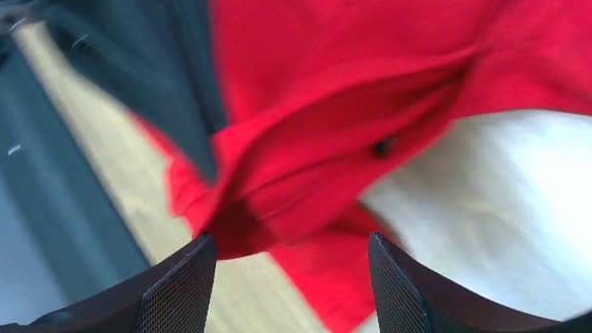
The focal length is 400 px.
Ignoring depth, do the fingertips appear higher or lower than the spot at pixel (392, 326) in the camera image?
In the camera image, the fingertips appear higher than the spot at pixel (392, 326).
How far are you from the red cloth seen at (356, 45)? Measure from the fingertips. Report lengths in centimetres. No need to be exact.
I'd put it at 17 cm.
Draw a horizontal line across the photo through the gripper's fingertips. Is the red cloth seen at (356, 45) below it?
No.
